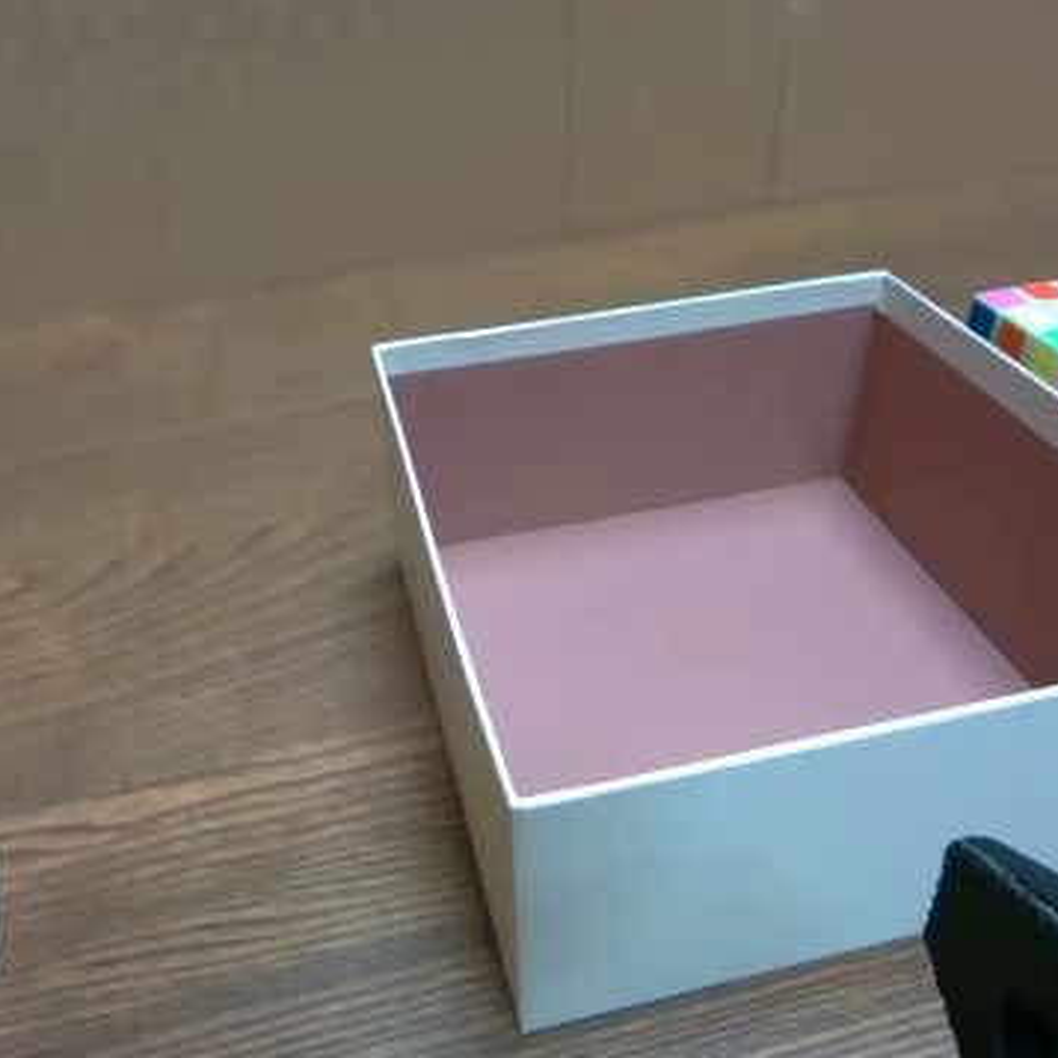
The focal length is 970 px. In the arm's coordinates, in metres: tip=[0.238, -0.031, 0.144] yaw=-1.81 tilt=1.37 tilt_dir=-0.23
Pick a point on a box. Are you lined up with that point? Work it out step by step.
Box: pixel (843, 617)
Where the gripper would land, going straight down: below the picture
Gap right in the picture ≈ 0.125 m
Gap up in the picture ≈ 0.192 m
Picture right, in the arm's axes = (cos(yaw), sin(yaw)) = (cos(-1.81), sin(-1.81)) = (-0.237, -0.972)
Picture up, in the arm's axes = (-sin(yaw), cos(yaw)) = (0.972, -0.237)
Move = gap right · picture right + gap up · picture up = 0.125 · (-0.237, -0.972) + 0.192 · (0.972, -0.237) = (0.157, -0.167) m
New position = tip + move = (0.238, -0.031) + (0.157, -0.167) = (0.395, -0.198) m
Length of the move = √(0.157² + (-0.167)²) = 0.229 m
Lined up (within 0.02 m)? 0.229 ≥ 0.02, so no
